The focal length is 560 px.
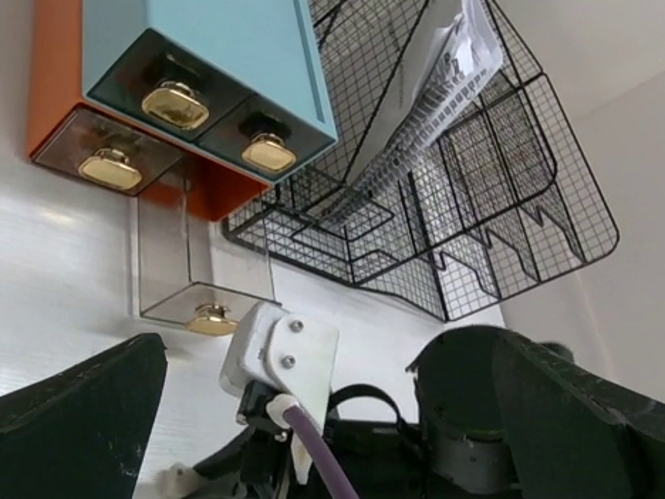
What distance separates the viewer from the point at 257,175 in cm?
43.8

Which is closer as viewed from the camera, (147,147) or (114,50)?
(114,50)

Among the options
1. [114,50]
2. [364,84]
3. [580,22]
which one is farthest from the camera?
[580,22]

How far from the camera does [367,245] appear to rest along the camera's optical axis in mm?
695

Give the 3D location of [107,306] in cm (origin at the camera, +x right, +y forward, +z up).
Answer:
(-15.3, 38.0, -3.9)

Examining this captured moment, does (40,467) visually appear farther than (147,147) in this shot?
No

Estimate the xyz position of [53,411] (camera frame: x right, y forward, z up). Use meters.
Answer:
(-0.047, 0.093, -0.027)

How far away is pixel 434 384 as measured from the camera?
23.5 cm

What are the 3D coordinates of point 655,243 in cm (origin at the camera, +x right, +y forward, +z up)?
(50.8, 85.7, 0.9)

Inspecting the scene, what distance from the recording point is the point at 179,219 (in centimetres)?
45.3

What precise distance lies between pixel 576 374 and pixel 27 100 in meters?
0.419

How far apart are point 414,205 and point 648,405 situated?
776mm

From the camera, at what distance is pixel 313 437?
214 millimetres

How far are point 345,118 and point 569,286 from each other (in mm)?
546

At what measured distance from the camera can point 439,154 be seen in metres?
0.981

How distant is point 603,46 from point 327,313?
64.1 centimetres

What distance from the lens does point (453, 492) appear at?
0.266 metres

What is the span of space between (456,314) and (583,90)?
1.492 feet

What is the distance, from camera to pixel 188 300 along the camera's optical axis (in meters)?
0.374

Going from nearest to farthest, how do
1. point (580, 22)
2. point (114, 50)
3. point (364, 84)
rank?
point (114, 50)
point (364, 84)
point (580, 22)

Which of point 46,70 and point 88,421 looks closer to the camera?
point 88,421

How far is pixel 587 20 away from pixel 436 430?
79.0 centimetres

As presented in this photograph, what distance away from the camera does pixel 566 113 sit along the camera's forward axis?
987 mm
